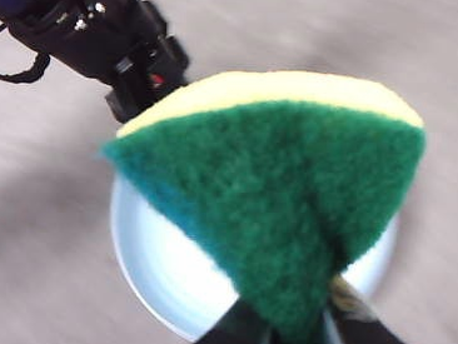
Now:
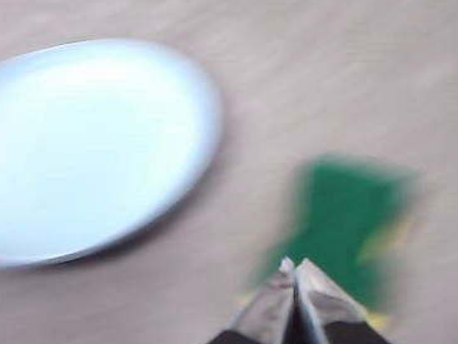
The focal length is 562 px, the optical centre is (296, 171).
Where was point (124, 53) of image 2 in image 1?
hidden
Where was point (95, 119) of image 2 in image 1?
hidden
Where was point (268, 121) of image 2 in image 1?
[433, 212]
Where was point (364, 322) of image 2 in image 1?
on the gripper
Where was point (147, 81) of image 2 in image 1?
hidden
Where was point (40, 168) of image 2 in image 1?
hidden
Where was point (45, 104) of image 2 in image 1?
hidden
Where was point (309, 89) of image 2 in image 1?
out of view
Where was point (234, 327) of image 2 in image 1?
on the gripper
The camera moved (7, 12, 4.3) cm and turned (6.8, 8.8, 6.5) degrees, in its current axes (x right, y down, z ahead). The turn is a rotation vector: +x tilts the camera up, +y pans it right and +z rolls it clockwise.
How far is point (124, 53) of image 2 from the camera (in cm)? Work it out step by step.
Same point in image 1: hidden, so can't triangulate
Depth by eye ≈ 45.7 cm
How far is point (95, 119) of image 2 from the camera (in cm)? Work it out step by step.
Same point in image 1: hidden, so can't triangulate
Depth by eye ≈ 43.0 cm
